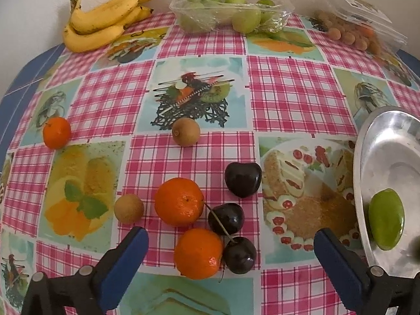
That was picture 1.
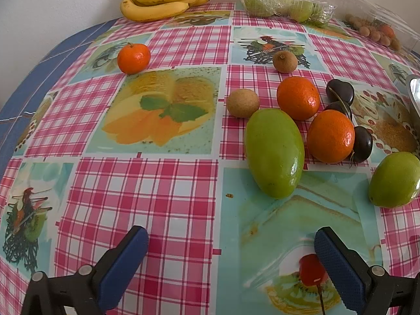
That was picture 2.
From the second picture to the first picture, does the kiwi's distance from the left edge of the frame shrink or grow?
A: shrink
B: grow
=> A
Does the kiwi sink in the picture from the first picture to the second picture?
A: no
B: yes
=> A
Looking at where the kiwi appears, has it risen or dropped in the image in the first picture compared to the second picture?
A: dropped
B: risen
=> A
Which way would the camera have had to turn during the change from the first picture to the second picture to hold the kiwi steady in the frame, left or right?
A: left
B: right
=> B
